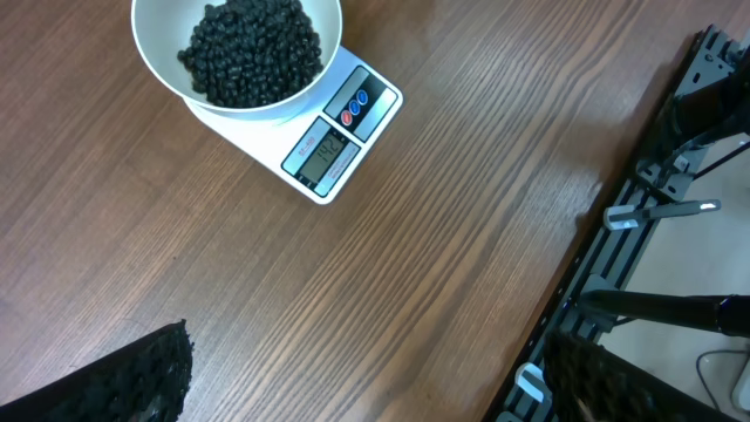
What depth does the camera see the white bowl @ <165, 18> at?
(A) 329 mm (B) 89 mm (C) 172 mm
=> (A)
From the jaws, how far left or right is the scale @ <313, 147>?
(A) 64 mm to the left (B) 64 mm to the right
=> (A)
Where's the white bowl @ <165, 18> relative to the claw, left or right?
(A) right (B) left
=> (B)
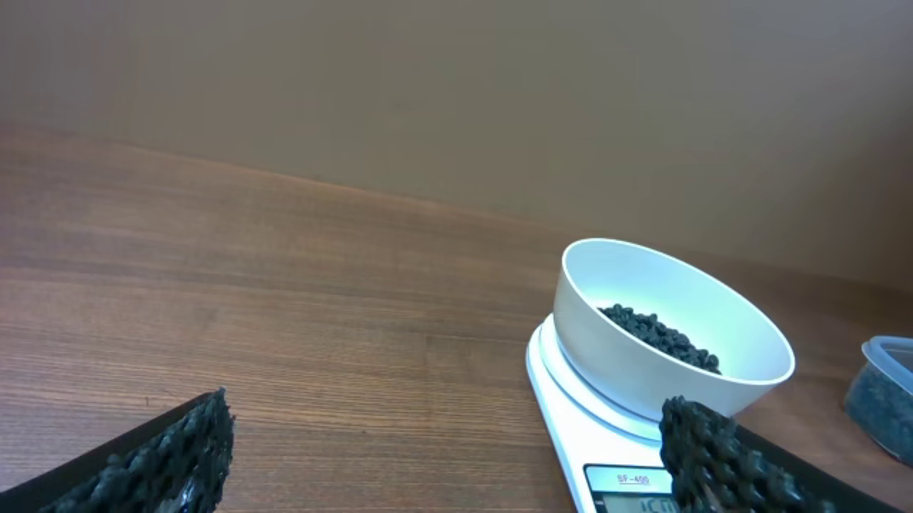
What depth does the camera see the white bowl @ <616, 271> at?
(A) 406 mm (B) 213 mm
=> (A)
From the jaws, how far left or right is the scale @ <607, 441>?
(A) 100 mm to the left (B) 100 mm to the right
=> (B)
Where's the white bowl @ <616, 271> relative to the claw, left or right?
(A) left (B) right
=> (B)
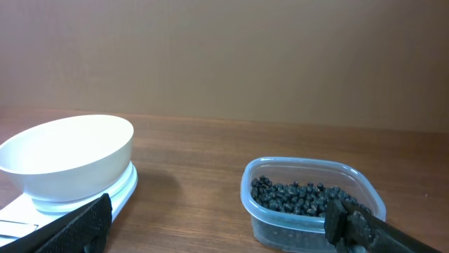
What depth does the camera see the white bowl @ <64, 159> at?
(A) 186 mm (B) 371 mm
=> (B)
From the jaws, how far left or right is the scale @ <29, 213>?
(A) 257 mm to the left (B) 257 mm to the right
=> (A)
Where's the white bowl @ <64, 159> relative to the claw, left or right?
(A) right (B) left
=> (B)
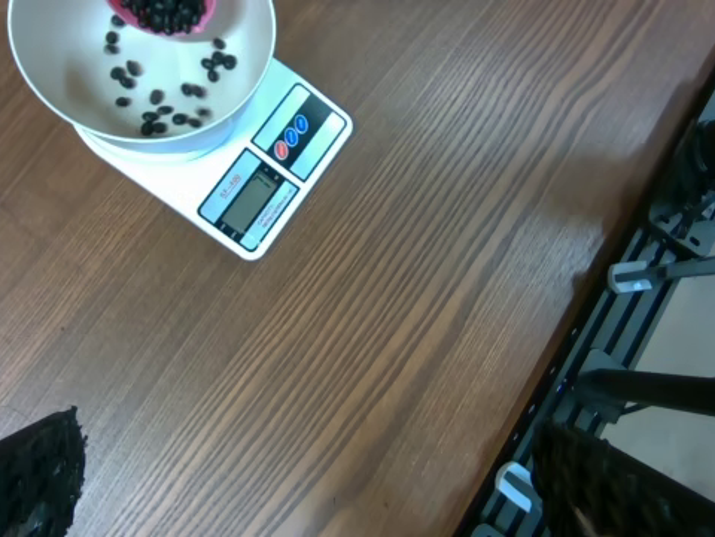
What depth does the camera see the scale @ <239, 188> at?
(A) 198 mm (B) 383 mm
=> (B)
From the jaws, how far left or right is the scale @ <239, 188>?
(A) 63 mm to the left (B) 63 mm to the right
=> (A)
